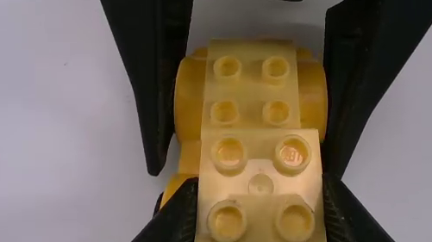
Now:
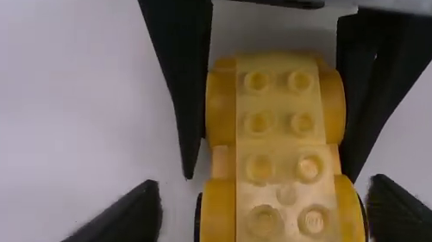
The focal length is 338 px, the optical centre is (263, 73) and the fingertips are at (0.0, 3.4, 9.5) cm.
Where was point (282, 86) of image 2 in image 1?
[255, 73]
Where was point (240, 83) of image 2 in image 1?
[209, 69]
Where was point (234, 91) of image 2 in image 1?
[203, 78]
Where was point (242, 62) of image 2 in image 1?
[214, 48]
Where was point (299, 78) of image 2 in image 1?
[274, 65]
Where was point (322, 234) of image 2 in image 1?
out of view
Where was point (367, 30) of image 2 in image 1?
[352, 16]
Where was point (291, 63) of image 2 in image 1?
[268, 50]
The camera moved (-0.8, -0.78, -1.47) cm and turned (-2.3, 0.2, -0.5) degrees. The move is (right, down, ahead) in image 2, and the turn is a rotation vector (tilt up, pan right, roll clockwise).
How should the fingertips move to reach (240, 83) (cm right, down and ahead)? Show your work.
Same point in image 1: (209, 69)
Lens distortion: small
With the camera's turn undone = (209, 69) rotated by (2.3, -0.2, 0.5) degrees = (208, 55)
Parallax in x = 208 - 240 = -32 px
Pixels from centre = 208 - 263 = -55 px
Depth = (focal length × move right - pixels from centre × move ahead) / parallax = (338 × (-0.8) - (-55) × (-1.47)) / (-32) = (-270.4 - 80.85) / (-32) = -351.25 / (-32) = 11.0 cm
Right of the camera = (x - centre x) × depth / focal length = (240 - 263) × 11.0 / 338 = -0.7 cm
Down from the camera = (y - centre y) × depth / focal length = (83 - 73) × 11.0 / 338 = 0.3 cm
From the fingertips = (right, down, depth) - fingertips = (-0.7, 0.3, 11.0) - (0.0, 3.4, 9.5) = (-0.7, -3.1, 1.5) cm
Between the fingers? no
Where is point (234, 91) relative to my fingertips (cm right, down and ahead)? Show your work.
Same point in image 1: (203, 78)
Lens distortion: small
With the camera's turn undone = (203, 78) rotated by (2.3, -0.2, 0.5) degrees = (202, 64)
Parallax in x = 202 - 234 = -32 px
Pixels from centre = 202 - 263 = -61 px
Depth = (focal length × move right - pixels from centre × move ahead) / parallax = (338 × (-0.8) - (-61) × (-1.47)) / (-32) = (-270.4 - 89.67) / (-32) = -360.07 / (-32) = 11.3 cm
Right of the camera = (x - centre x) × depth / focal length = (234 - 263) × 11.3 / 338 = -1.0 cm
Down from the camera = (y - centre y) × depth / focal length = (91 - 73) × 11.3 / 338 = 0.6 cm
From the fingertips = (right, down, depth) - fingertips = (-1.0, 0.6, 11.3) - (0.0, 3.4, 9.5) = (-1.0, -2.8, 1.8) cm
Between the fingers? no
